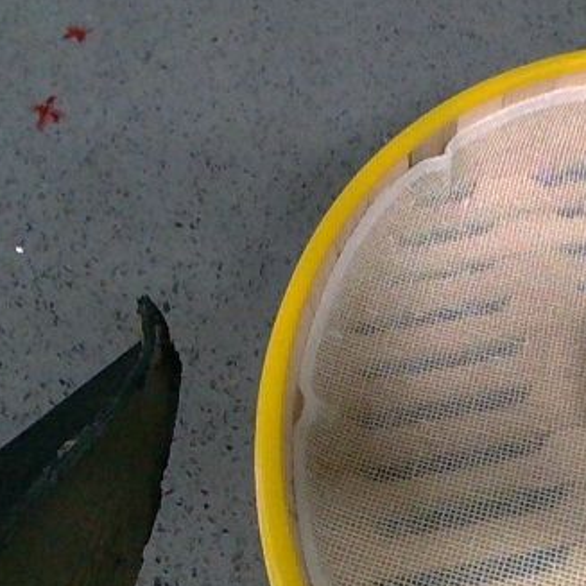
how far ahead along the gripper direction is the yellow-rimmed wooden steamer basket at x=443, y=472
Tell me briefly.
2 inches more.
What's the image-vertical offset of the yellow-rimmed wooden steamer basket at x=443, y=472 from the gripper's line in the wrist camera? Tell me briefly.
Around 3 inches down, I think.
